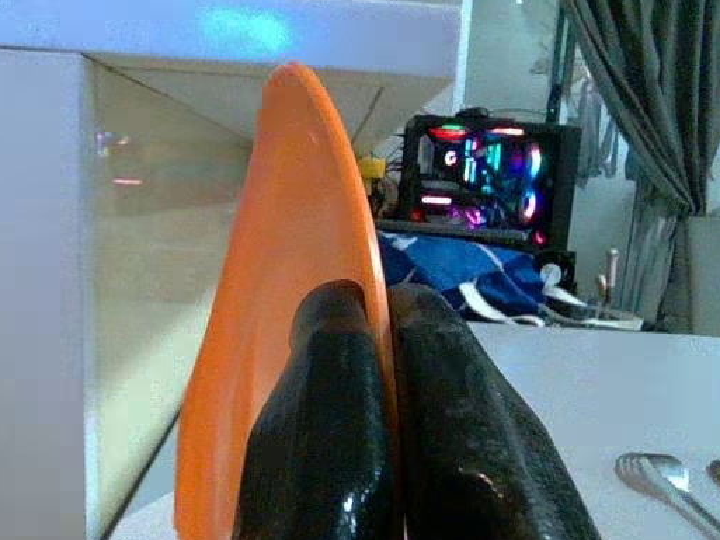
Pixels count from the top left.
The depth at the surface at (49, 77) is 279 millimetres.
The surface at (447, 317) and the surface at (218, 104) are 366 millimetres apart.
From the viewpoint of this photo, the surface at (687, 457) is 509 millimetres away.
The segment joining the surface at (687, 457) and the surface at (410, 396) has a length of 541 millimetres.
The extra depth of the surface at (258, 303) over the surface at (447, 317) is 129 millimetres.
